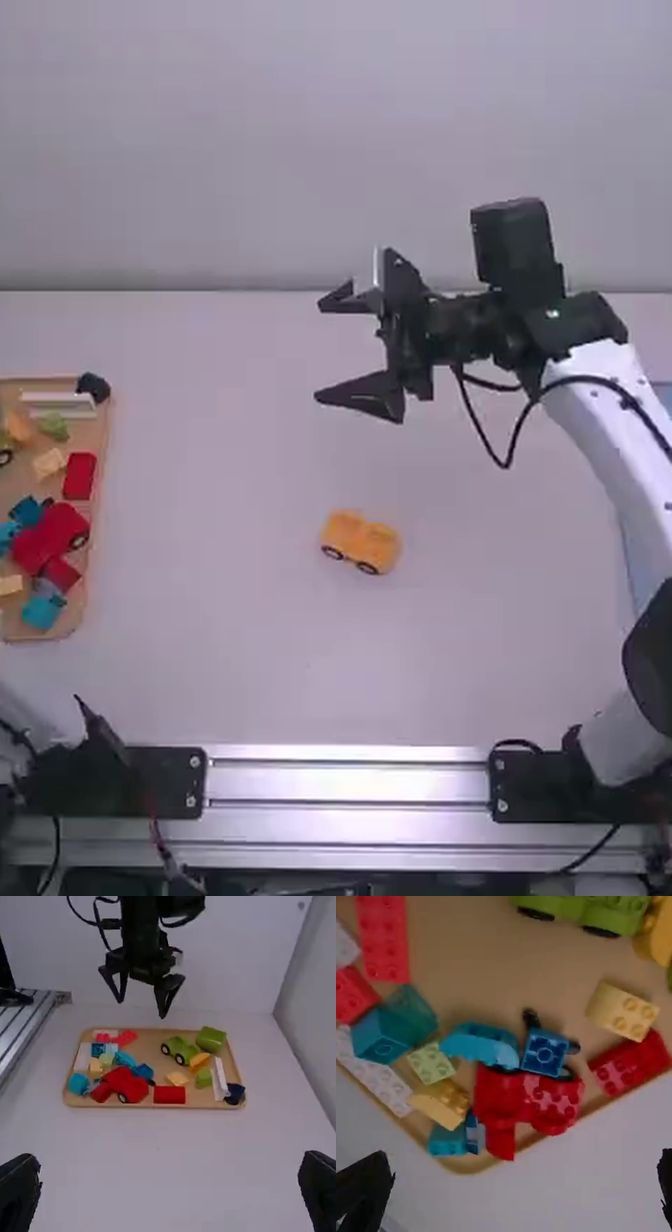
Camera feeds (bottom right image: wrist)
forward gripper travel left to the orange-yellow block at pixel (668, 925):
135 mm
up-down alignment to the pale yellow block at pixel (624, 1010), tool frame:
Up 14 mm
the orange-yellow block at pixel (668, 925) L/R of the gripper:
Right
